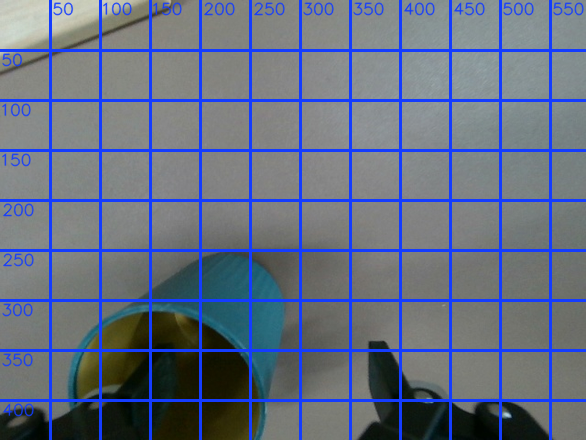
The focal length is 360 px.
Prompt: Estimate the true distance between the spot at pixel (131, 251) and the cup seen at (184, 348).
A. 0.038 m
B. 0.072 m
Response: B

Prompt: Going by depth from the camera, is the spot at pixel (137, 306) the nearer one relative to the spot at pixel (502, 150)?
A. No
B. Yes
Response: B

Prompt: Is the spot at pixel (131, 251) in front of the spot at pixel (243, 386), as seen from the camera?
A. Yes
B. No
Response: B

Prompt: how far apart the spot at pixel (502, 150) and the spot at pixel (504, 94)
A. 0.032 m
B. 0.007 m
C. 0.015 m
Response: A

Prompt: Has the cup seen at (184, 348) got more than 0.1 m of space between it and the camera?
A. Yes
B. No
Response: A

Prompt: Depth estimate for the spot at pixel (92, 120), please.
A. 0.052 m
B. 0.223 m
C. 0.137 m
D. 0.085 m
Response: B

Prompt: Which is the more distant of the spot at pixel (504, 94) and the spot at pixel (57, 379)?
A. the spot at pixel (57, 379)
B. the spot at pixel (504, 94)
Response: A

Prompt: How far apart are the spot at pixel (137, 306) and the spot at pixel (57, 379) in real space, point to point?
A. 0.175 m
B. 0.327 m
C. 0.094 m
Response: A

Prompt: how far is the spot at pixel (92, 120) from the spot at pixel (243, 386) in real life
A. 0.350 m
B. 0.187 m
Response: B

